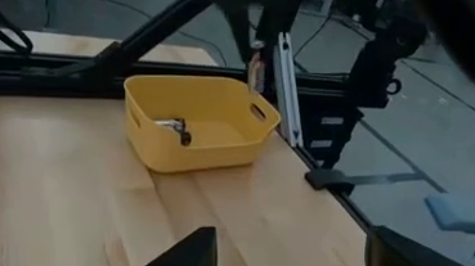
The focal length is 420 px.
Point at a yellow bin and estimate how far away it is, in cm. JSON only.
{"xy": [231, 118], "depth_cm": 51.4}
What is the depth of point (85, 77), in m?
0.477
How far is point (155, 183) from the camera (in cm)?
40.0
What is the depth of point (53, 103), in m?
0.456
